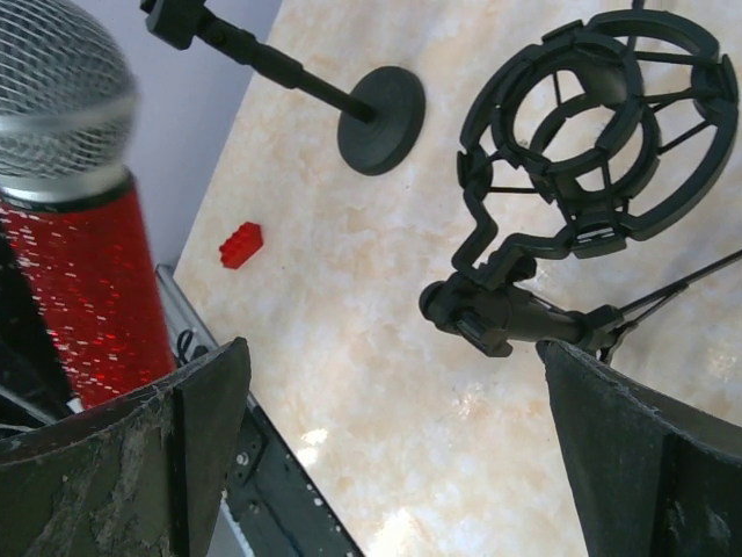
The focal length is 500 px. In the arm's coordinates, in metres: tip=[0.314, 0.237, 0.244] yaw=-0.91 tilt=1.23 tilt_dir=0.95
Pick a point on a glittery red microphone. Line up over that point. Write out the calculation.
Glittery red microphone: at (26, 80)
Going straight down, the gripper lands at: (629, 384)
Error right in the picture ≈ -0.046 m
Error up in the picture ≈ 0.063 m
Picture right, in the arm's axes = (cos(yaw), sin(yaw)) = (cos(-0.91), sin(-0.91)) = (0.614, -0.790)
Picture up, in the arm's axes = (-sin(yaw), cos(yaw)) = (0.790, 0.614)
Move = error right × picture right + error up × picture up = -0.046 × (0.614, -0.790) + 0.063 × (0.790, 0.614) = (0.022, 0.075) m
Goal = tip + move = (0.314, 0.237) + (0.022, 0.075) = (0.336, 0.312) m
Length of the move = √(0.022² + 0.075²) = 0.078 m
Lined up already (within 0.02 m)? 0.078 ≥ 0.02, so no
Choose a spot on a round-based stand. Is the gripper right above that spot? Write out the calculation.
Round-based stand: at (378, 142)
Going straight down, the gripper lands at: (629, 384)
Error right in the picture ≈ -0.201 m
Error up in the picture ≈ 0.236 m
Picture right, in the arm's axes = (cos(yaw), sin(yaw)) = (cos(-0.91), sin(-0.91)) = (0.614, -0.790)
Picture up, in the arm's axes = (-sin(yaw), cos(yaw)) = (0.790, 0.614)
Move = error right × picture right + error up × picture up = -0.201 × (0.614, -0.790) + 0.236 × (0.790, 0.614) = (0.063, 0.304) m
Goal = tip + move = (0.314, 0.237) + (0.063, 0.304) = (0.377, 0.541) m
Length of the move = √(0.063² + 0.304²) = 0.310 m
Lined up (within 0.02 m)? 0.310 ≥ 0.02, so no
